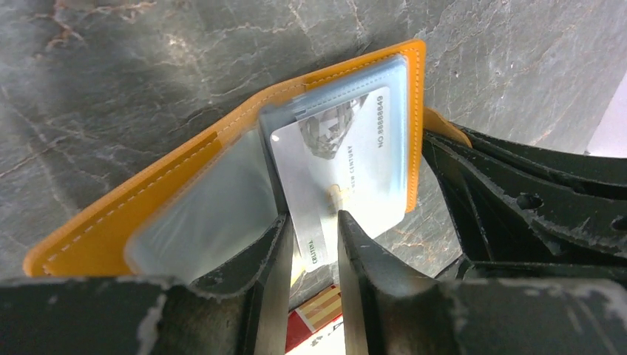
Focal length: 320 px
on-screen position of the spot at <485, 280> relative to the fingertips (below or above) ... below
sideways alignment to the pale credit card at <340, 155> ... right by 1.1 cm
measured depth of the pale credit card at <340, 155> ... 13.6 cm
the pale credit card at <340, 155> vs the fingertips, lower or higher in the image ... higher
